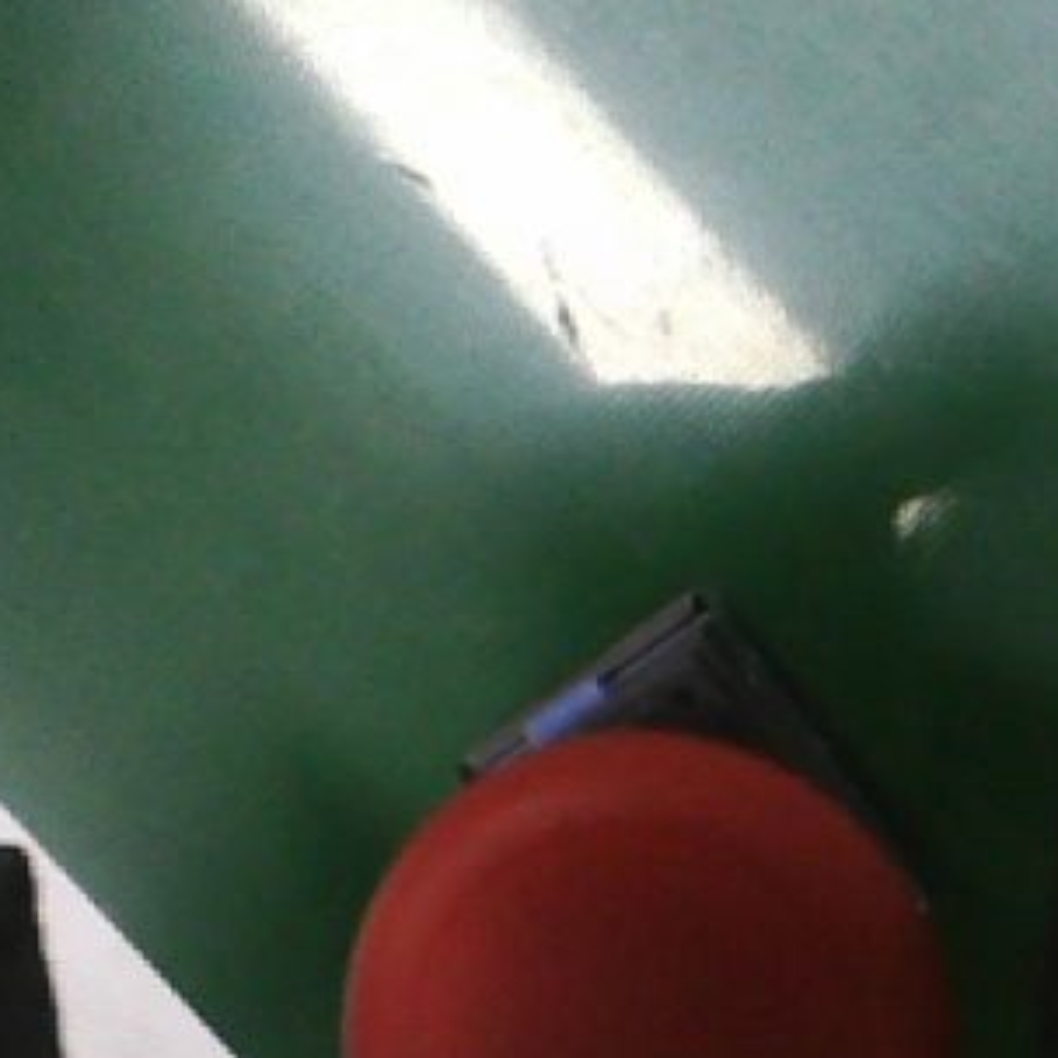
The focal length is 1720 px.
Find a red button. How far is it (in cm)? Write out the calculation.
Position in the image: (654, 1003)
Opposite edges: (347, 1044), (954, 1044)
Size in the image = 954 − 347 = 607 px
Actual size ≈ 3.9 cm
Distance from the camera = focal length × actual size ÷ size in the image = 1720 × 3.9 ÷ 607 = 11.1 cm
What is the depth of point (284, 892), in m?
0.19
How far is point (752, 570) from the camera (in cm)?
17.7
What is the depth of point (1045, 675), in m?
0.17
